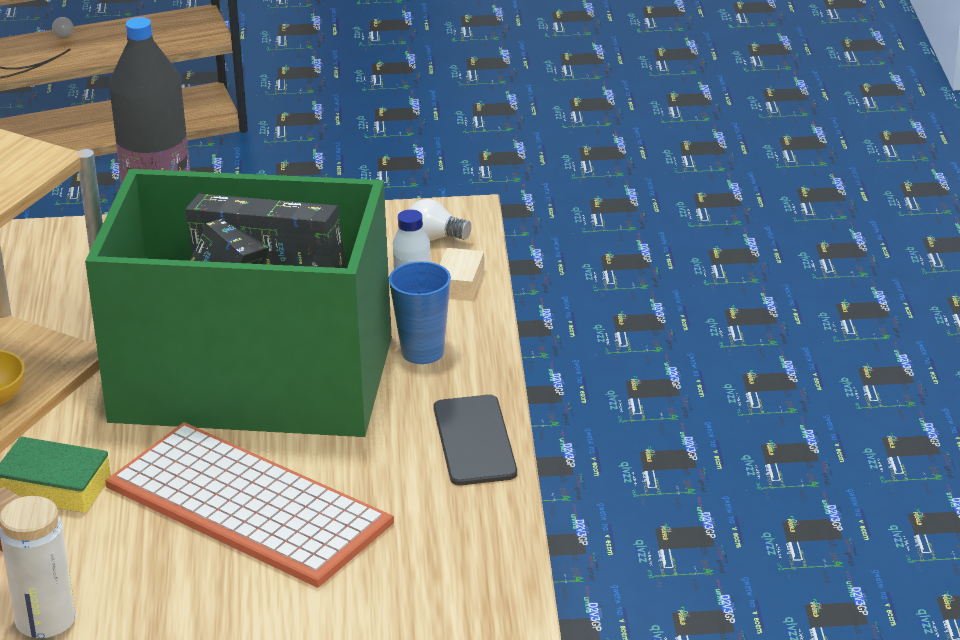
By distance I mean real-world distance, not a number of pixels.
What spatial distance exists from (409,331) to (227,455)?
0.913 feet

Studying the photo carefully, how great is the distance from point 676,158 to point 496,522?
1.95 m

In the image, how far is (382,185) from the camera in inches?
107.27

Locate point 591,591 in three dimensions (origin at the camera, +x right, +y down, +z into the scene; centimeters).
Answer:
(15.9, 38.8, 339.3)

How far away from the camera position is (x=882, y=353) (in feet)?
12.69

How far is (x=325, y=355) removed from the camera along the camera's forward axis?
103.70 inches

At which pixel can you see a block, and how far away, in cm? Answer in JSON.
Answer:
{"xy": [463, 272], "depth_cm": 291.9}

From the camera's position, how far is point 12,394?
106.81 inches

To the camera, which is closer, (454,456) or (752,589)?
(454,456)

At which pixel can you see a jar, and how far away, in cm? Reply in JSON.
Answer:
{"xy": [37, 567], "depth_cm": 236.1}

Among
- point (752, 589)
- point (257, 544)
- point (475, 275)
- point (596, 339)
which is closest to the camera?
point (257, 544)

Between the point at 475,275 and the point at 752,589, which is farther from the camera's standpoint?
the point at 752,589

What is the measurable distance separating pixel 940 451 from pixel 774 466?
259 millimetres

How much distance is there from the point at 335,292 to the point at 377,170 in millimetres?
1821

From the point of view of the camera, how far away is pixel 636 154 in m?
4.42

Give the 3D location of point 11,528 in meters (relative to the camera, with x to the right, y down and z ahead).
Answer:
(-0.461, 0.205, 2.341)

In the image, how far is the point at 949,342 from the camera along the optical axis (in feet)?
12.76

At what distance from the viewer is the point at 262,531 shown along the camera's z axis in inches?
99.54

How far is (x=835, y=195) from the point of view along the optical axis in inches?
168.55
